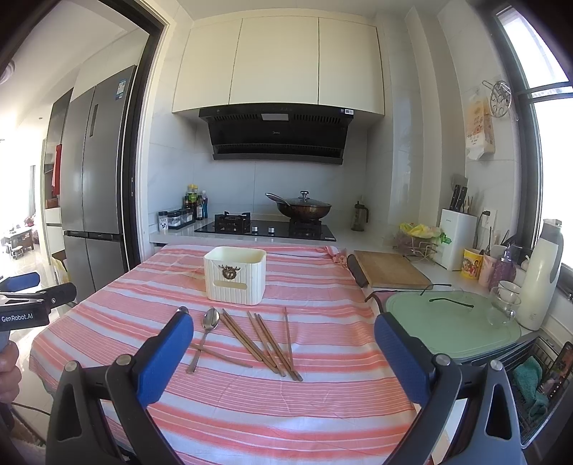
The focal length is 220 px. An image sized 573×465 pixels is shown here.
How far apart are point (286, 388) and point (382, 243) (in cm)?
94.1

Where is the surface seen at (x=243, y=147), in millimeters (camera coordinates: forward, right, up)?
(1376, -284, 574)

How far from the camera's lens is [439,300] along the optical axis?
1.493 feet

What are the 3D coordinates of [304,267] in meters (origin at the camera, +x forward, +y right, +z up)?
(0.874, 0.073, -0.138)

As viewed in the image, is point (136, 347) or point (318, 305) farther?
point (318, 305)

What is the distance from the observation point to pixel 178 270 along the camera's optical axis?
74.8 centimetres

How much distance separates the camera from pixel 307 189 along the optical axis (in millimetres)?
1524

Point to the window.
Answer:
(548,118)

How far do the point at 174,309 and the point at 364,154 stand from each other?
148.4 centimetres

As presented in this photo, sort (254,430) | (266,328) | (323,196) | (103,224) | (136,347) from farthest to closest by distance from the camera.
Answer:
1. (323,196)
2. (103,224)
3. (266,328)
4. (136,347)
5. (254,430)

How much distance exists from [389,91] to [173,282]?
136.3 cm

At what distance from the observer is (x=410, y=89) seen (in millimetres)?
882

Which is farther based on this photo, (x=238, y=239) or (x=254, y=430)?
(x=238, y=239)

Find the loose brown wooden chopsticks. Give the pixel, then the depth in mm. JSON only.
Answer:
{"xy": [272, 340], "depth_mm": 435}

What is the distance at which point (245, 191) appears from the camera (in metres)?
1.551

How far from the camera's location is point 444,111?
739 millimetres

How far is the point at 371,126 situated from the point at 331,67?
49.0cm

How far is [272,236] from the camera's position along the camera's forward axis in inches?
43.70

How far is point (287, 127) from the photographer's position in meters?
1.261
